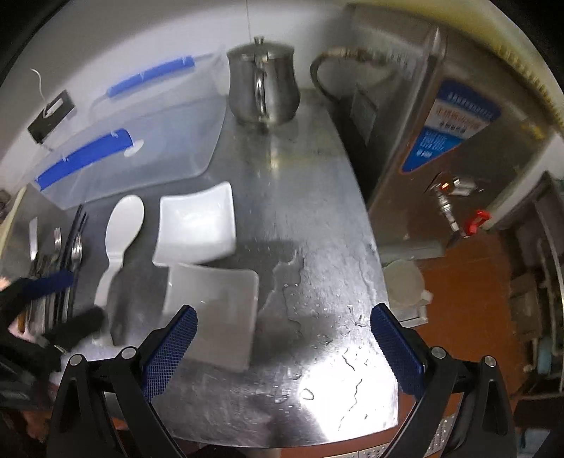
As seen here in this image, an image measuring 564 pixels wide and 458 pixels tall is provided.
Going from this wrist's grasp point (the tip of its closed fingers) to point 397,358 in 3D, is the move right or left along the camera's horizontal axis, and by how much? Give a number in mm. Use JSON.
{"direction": "right", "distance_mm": 48}

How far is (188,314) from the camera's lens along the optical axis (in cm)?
9.5

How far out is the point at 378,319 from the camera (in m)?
0.096

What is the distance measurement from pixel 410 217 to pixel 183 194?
39.7 cm

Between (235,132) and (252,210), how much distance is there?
164mm

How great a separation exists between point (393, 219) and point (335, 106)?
10.18 inches

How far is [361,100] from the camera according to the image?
27.7cm

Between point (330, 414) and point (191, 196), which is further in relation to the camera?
point (191, 196)

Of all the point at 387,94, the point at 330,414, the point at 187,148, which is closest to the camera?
the point at 330,414

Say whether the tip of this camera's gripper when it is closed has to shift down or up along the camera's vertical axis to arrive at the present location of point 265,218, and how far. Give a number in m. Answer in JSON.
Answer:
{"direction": "up", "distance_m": 0.063}

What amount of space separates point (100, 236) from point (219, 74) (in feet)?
1.218

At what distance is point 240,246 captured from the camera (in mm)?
222

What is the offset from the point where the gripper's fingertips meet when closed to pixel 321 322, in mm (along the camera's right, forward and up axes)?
(36, 57, -37)

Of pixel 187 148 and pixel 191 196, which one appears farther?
pixel 187 148

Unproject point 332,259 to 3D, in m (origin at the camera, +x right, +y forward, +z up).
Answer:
(0.052, 0.214, -0.017)

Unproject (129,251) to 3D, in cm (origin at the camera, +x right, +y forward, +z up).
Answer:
(-18.6, 21.9, -1.0)

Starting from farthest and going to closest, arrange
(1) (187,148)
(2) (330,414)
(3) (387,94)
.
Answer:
(1) (187,148) → (3) (387,94) → (2) (330,414)

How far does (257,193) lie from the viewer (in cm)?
25.2

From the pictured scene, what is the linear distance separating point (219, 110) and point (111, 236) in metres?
0.300

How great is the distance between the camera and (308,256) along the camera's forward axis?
215mm

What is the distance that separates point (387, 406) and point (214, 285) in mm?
201

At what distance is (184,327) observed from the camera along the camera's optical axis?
0.091 m

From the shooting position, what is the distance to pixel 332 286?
20.1 centimetres

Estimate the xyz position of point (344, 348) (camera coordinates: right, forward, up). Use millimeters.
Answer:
(59, 175, -97)

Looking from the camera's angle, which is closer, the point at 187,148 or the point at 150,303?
the point at 150,303

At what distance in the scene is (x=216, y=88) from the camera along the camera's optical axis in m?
0.358

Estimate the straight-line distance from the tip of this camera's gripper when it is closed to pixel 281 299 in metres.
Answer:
0.070
